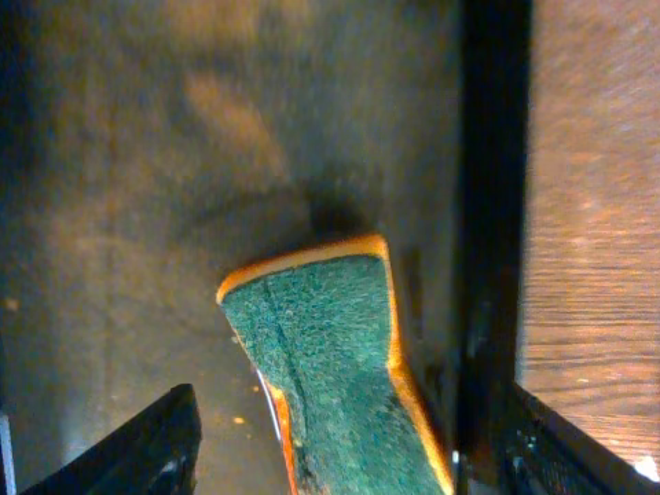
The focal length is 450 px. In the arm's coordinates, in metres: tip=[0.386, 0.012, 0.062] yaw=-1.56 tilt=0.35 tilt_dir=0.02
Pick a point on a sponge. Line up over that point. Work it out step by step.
Sponge: pixel (308, 303)
Going straight down, the gripper lands at: (346, 340)
Offset right in the picture ≈ -0.012 m
Offset up in the picture ≈ 0.012 m
Picture right, in the arm's axes = (cos(yaw), sin(yaw)) = (cos(-1.56), sin(-1.56)) = (0.011, -1.000)
Picture up, in the arm's axes = (-sin(yaw), cos(yaw)) = (1.000, 0.011)
Move = offset right * picture right + offset up * picture up = -0.012 * (0.011, -1.000) + 0.012 * (1.000, 0.011) = (0.012, 0.012) m
Target = tip + move = (0.386, 0.012) + (0.012, 0.012) = (0.398, 0.024) m
Length of the move = sqrt(0.012^2 + 0.012^2) = 0.017 m
Lined up before the move (within 0.02 m)? 0.017 < 0.02, so yes
